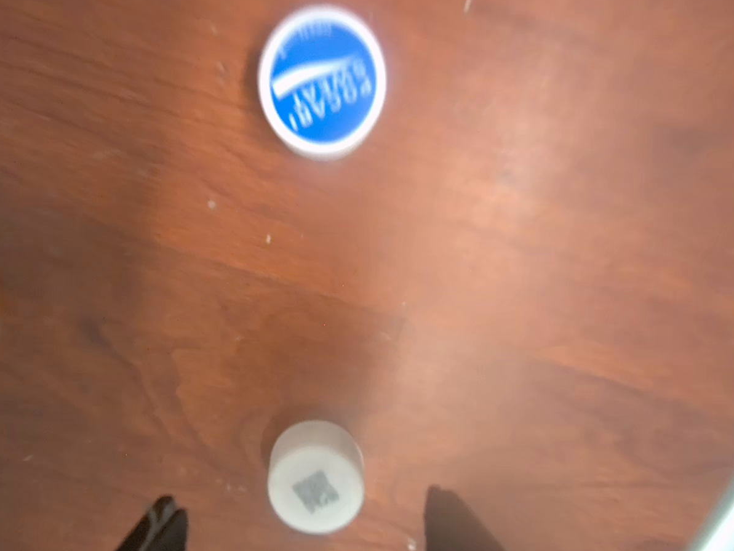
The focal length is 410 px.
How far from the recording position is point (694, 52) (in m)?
0.12

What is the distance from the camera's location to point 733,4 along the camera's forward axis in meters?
0.12

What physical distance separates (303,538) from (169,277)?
98 mm

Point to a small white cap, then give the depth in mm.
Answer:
(317,478), 124 mm

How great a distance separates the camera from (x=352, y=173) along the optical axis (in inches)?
4.60

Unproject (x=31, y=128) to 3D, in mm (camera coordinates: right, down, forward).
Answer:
(-95, -39, 105)

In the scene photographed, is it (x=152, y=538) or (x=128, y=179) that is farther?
(x=128, y=179)

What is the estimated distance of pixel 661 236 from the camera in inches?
5.19

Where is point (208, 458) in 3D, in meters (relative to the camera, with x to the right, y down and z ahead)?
(-0.055, 0.058, 0.135)

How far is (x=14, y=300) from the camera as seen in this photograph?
0.378 feet

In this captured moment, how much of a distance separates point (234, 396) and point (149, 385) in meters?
0.03

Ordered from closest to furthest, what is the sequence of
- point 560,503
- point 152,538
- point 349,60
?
point 152,538
point 349,60
point 560,503

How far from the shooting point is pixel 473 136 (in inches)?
4.67

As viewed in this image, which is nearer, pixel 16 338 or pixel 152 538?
pixel 152 538

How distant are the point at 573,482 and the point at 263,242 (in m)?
0.13

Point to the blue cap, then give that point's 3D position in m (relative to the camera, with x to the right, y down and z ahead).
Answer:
[323, 82], at (-0.011, -0.044, 0.100)

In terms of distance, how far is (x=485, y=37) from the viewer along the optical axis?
4.44 inches

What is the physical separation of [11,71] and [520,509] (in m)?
0.20

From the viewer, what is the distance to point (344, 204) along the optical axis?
0.12 meters
